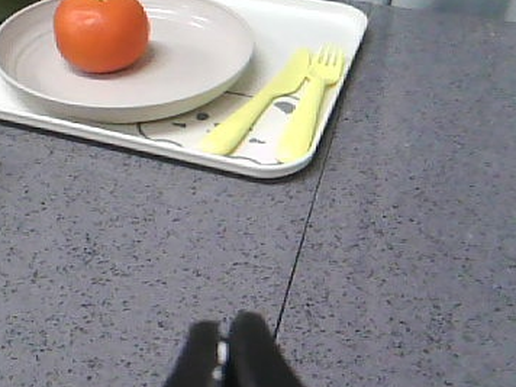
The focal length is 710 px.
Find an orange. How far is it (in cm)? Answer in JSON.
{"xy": [99, 22], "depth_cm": 51.7}
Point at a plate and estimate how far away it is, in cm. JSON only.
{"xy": [202, 44], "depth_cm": 59.3}
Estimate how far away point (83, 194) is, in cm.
44.3
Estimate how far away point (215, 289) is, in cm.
38.2
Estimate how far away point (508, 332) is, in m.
0.36
